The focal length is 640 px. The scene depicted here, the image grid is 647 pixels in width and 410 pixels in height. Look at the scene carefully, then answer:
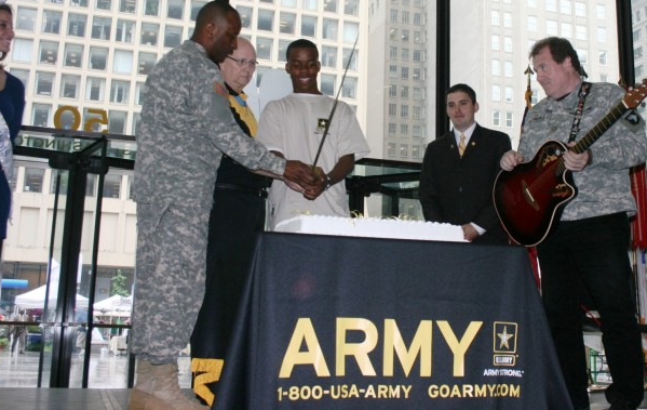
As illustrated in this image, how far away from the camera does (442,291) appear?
1.70 metres

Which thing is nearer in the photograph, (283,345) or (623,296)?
(283,345)

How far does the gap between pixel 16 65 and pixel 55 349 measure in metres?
38.7

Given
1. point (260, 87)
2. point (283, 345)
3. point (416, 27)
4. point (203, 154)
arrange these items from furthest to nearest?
point (416, 27) > point (260, 87) > point (203, 154) > point (283, 345)

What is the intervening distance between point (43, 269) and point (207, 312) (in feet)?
9.19

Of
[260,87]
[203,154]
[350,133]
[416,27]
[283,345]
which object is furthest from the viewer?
[416,27]

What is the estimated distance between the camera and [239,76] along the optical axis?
2721mm

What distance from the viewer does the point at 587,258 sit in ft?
8.46

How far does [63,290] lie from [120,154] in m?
1.01

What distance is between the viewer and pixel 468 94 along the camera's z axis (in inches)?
130

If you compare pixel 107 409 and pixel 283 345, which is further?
pixel 107 409

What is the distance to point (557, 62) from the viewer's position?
2.73 metres

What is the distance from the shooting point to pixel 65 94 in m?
31.8

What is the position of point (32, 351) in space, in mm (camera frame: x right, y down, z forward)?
(-1991, 999, 4396)

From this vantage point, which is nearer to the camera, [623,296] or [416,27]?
[623,296]

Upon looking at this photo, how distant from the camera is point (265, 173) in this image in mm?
2203

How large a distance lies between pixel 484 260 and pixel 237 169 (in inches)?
43.2

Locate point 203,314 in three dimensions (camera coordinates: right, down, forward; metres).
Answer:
(-0.45, 0.41, 2.42)

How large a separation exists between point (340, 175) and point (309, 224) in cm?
86

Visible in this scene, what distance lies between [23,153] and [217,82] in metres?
2.78

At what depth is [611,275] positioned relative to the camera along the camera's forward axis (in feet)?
8.22

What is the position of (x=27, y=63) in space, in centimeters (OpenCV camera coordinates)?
(-1811, -866, 3918)

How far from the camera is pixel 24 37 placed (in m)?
37.4
